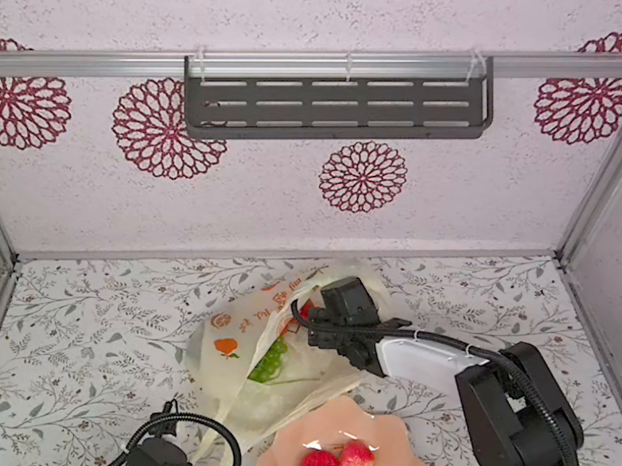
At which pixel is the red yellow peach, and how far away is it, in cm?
(359, 460), 88.5 cm
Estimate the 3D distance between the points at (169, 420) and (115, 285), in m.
0.582
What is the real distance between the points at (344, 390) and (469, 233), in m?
0.575
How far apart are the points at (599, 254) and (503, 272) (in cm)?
19.9
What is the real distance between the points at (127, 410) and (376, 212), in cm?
63.4
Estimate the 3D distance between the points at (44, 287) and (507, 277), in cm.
93.6
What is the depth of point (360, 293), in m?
0.850
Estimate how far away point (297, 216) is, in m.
1.221
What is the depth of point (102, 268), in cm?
121.8
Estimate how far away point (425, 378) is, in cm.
71.0
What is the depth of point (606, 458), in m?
0.956
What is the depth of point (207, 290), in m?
1.183
